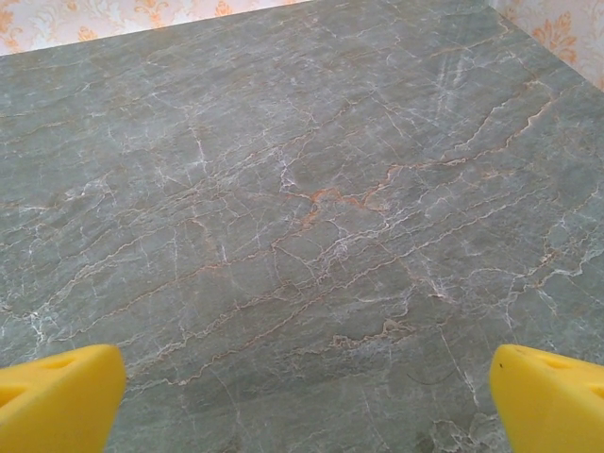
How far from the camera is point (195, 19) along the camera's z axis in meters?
0.384

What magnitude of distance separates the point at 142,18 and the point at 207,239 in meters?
0.306

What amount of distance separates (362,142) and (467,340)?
132 millimetres

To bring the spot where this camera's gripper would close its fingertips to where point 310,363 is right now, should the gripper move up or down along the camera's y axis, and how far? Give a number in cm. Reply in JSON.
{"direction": "down", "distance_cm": 2.3}

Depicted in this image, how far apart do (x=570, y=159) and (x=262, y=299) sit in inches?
7.53

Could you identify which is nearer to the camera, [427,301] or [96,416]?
[96,416]

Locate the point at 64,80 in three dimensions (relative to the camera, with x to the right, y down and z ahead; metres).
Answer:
(-0.205, -0.122, 0.311)

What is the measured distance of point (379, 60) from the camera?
0.957 feet

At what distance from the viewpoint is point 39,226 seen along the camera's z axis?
0.690 feet

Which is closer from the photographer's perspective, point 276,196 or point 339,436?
point 339,436

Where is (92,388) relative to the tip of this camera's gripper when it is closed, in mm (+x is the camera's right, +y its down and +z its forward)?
(-48, 1, -12)

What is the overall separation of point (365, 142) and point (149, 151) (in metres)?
0.142

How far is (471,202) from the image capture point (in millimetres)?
197

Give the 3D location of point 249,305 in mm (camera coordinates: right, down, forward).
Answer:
(-26, 38, 170)

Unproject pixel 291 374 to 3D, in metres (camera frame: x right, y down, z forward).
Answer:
(-0.006, 0.062, 0.150)

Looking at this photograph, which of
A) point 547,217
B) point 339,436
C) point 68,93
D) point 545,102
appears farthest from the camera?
point 68,93

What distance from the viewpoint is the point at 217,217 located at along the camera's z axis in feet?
0.671

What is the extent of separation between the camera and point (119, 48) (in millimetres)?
341

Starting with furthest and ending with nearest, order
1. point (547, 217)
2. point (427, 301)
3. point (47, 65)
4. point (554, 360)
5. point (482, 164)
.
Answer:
point (47, 65) > point (482, 164) > point (547, 217) > point (427, 301) > point (554, 360)

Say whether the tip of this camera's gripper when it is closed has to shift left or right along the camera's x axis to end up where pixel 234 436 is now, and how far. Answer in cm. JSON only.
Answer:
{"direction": "left", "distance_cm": 2.7}

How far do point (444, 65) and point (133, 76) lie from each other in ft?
0.825

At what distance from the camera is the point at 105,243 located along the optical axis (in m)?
0.200

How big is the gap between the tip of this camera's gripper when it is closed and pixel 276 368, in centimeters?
6.5

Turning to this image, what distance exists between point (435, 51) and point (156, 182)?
0.776ft

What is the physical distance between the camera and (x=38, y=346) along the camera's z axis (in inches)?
6.51

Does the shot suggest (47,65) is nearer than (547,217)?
No

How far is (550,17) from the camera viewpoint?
1.099 ft
